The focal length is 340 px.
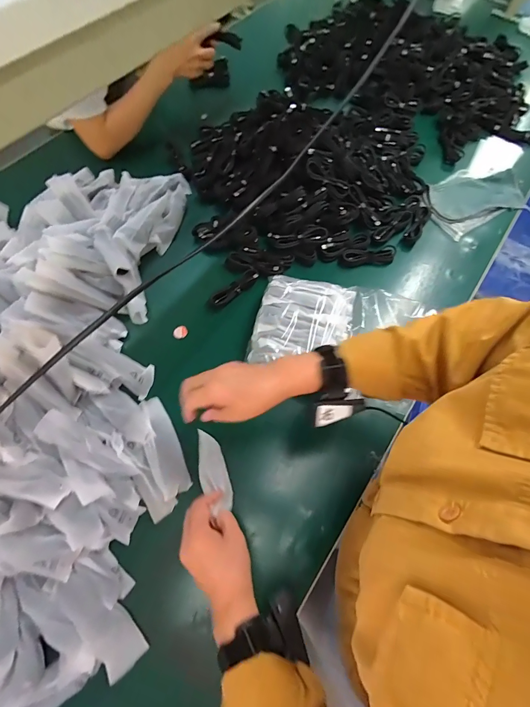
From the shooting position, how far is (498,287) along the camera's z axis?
4.820 feet

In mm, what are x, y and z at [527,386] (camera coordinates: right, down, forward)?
(172, 22, 223)

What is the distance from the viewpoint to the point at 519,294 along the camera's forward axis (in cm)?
150.9

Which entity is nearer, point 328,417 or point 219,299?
point 328,417

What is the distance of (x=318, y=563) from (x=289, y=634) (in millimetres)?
132

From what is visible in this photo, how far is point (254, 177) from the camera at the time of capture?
657 mm

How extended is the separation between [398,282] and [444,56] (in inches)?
29.38

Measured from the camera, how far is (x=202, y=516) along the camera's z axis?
405mm

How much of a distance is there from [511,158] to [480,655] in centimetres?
109.3

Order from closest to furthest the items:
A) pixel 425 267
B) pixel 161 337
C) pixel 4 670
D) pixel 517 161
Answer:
pixel 4 670 < pixel 161 337 < pixel 425 267 < pixel 517 161

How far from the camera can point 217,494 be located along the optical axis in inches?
17.66

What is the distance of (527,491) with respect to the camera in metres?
0.185

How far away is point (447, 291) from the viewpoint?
730mm

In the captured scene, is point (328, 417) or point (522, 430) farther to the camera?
point (328, 417)

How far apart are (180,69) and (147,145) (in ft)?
0.683

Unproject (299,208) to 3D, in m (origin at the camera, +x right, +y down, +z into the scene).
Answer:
(0.072, -0.299, 0.699)

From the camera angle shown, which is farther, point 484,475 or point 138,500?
point 138,500

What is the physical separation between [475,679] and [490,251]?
2.658 ft

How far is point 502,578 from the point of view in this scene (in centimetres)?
16.5

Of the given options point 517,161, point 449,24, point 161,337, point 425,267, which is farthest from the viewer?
point 449,24

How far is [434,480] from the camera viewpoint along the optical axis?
236mm

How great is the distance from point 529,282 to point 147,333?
1.566 meters

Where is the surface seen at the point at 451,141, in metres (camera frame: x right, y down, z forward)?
(0.481, -0.545, 0.874)
